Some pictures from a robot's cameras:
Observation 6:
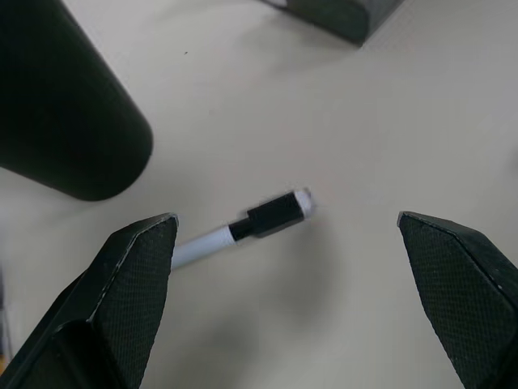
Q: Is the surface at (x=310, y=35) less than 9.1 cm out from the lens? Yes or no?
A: No.
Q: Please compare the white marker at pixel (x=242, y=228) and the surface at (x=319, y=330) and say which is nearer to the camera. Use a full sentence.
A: Of the surface at (x=319, y=330) and the white marker at pixel (x=242, y=228), the one nearer the lens is the surface at (x=319, y=330).
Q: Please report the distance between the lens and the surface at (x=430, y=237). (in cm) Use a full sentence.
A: Seen from the camera, the surface at (x=430, y=237) lies at a depth of 8.4 cm.
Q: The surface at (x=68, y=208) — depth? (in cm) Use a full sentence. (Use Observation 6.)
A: Along the camera's viewing axis, the surface at (x=68, y=208) is 16.8 cm out.
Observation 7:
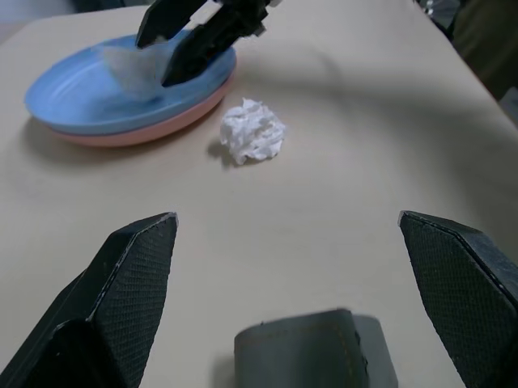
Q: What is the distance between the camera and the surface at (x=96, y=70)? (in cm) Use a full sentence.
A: The depth of the surface at (x=96, y=70) is 35.0 cm.
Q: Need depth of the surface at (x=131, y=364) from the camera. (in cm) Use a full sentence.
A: The depth at the surface at (x=131, y=364) is 6.7 cm.
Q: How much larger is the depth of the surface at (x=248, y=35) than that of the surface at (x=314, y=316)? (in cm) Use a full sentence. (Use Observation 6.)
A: The offset in depth of the surface at (x=248, y=35) relative to the surface at (x=314, y=316) is 6.8 cm.
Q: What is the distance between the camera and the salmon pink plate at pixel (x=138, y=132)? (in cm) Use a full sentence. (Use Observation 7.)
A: By my estimate, the salmon pink plate at pixel (x=138, y=132) is 24.4 cm from the camera.
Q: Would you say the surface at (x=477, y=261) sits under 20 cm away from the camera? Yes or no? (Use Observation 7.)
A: Yes.
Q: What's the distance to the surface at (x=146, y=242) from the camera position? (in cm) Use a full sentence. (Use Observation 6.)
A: Measured from the camera, the surface at (x=146, y=242) is 7.8 cm away.
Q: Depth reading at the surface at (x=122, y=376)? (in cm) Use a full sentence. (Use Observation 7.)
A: The surface at (x=122, y=376) appears at a camera distance of 6.3 cm.
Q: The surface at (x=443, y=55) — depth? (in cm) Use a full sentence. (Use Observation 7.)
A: The surface at (x=443, y=55) is at a depth of 32.4 cm.
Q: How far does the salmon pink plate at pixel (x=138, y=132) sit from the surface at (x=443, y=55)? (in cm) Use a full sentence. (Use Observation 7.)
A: The actual distance between the surface at (x=443, y=55) and the salmon pink plate at pixel (x=138, y=132) is close to 30.3 cm.
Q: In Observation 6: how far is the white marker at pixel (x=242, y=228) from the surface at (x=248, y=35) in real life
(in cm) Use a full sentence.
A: The actual distance between the surface at (x=248, y=35) and the white marker at pixel (x=242, y=228) is close to 12.1 cm.
